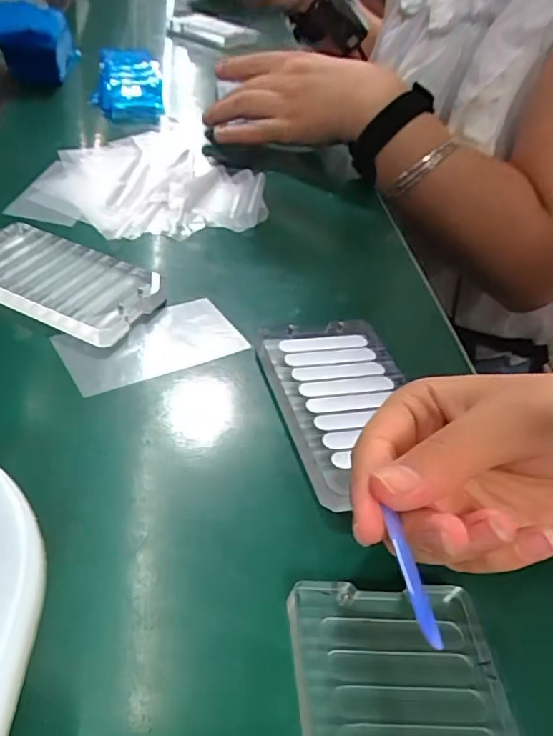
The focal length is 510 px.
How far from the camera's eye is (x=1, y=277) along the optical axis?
301 millimetres

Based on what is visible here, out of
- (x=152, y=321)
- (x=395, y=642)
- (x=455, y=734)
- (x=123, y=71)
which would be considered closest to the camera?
(x=455, y=734)

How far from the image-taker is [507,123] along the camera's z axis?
1.645ft

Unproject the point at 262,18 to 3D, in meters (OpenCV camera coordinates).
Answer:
(-0.035, -0.449, 0.819)

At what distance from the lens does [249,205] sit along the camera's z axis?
425 mm

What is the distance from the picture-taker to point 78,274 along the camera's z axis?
1.055 feet

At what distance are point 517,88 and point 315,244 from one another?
0.179 m

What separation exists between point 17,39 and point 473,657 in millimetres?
672

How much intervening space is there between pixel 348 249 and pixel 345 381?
0.924 ft

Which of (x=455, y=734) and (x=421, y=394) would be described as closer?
(x=455, y=734)

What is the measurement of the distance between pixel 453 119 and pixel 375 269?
0.418 feet

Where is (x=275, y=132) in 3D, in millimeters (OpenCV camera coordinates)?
(-10, -197, 518)

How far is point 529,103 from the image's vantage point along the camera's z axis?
48.6 centimetres

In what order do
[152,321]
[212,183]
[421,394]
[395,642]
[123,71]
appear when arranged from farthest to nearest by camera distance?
[123,71] > [212,183] > [152,321] > [421,394] > [395,642]

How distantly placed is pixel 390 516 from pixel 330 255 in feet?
1.360

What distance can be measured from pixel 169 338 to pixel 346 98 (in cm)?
32.4

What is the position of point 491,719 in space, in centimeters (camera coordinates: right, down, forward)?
(7.1, 11.7, 16.1)

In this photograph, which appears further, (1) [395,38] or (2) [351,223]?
(1) [395,38]

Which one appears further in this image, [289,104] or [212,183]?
[289,104]

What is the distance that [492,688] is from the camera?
169 millimetres

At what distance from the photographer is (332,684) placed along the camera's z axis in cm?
15.8

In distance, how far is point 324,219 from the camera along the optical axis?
510 mm

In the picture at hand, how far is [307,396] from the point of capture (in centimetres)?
27.3
